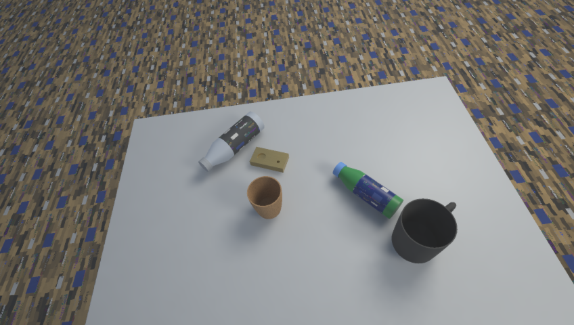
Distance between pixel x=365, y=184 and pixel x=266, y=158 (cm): 21.6 centimetres
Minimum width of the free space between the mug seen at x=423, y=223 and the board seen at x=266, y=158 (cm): 24.3 centimetres
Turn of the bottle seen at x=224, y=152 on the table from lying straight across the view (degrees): 49 degrees
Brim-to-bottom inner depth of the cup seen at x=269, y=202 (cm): 6.6 centimetres
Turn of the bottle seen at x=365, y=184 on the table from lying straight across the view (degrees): 44 degrees
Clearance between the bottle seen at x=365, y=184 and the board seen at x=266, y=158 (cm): 10.3 centimetres
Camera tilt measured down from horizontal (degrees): 56 degrees
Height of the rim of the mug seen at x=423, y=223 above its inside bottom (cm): 8.4 centimetres
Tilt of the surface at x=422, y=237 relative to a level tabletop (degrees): 0 degrees
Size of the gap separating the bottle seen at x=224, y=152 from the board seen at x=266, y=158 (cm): 2.1 centimetres
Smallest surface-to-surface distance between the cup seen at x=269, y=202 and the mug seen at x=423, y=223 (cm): 20.1 centimetres
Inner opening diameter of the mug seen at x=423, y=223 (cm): 8.0 centimetres
